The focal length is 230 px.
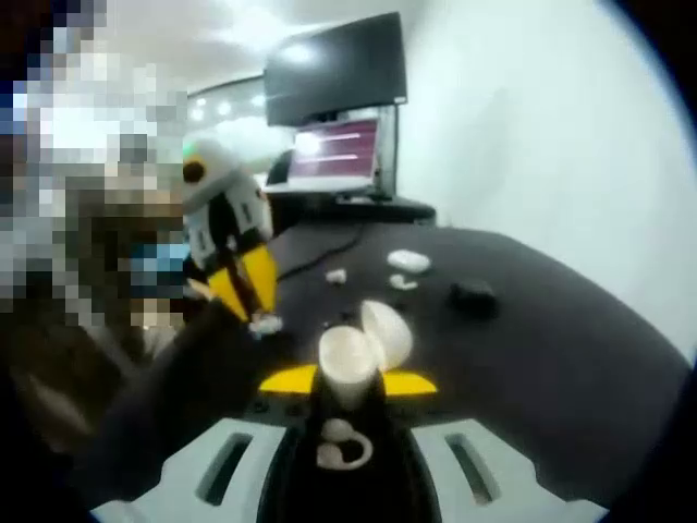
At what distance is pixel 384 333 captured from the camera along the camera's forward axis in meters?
0.11

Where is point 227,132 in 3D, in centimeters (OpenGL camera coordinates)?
(-151.3, 162.1, -220.5)

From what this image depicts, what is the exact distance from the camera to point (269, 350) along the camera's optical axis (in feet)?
0.55

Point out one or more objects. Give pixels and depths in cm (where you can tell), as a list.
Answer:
- earphone (265, 324): 16.1 cm
- laptop (338, 153): 77.0 cm
- black table (545, 349)
- monitor (335, 68): 59.1 cm
- white charging case (362, 340): 12.5 cm
- black case (474, 294): 22.0 cm

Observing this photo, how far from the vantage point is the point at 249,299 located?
0.18 meters

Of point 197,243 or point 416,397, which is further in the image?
point 197,243

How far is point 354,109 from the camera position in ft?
2.11

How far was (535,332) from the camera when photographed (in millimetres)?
175

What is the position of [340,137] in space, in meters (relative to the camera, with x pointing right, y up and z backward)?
(-0.036, 0.465, -0.760)

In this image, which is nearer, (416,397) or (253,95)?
(416,397)

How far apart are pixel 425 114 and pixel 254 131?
77.66 inches

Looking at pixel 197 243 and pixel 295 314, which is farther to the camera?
pixel 295 314

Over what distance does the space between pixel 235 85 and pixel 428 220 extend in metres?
2.80

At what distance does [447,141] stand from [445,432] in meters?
1.37

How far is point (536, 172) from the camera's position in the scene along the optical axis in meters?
0.48

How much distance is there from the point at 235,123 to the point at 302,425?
3.08 metres

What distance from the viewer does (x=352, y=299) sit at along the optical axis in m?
0.25

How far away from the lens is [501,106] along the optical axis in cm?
55.6
